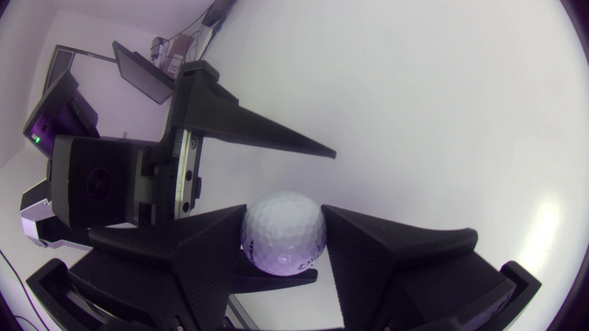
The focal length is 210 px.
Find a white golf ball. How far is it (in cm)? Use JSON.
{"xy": [283, 231], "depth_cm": 10.8}
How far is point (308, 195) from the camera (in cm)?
25.7
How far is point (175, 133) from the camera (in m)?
0.112
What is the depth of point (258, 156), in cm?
34.8
